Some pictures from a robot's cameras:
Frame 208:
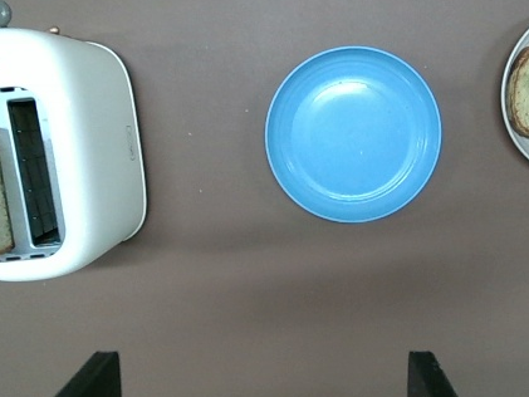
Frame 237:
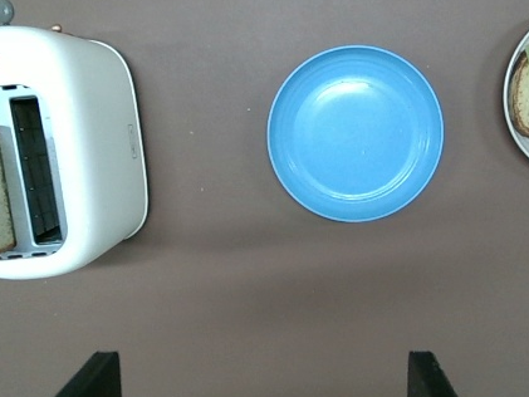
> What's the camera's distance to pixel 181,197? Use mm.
Looks like 594 mm.
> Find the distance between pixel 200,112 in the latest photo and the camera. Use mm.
Around 573 mm.
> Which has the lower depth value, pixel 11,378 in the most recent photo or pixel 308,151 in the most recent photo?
Pixel 308,151 in the most recent photo is in front.
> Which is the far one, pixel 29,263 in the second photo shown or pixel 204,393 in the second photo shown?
Farther: pixel 204,393 in the second photo shown
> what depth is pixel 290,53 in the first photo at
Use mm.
Maybe 552 mm.
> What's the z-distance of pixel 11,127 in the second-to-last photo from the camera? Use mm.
433 mm.
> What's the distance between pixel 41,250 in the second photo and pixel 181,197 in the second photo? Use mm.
Around 182 mm.
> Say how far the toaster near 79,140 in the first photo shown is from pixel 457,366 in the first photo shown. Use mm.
Straight line: 513 mm.
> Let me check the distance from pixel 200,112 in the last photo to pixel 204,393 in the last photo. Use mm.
I'd say 357 mm.
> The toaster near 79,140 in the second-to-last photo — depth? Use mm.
It's roughly 434 mm from the lens.
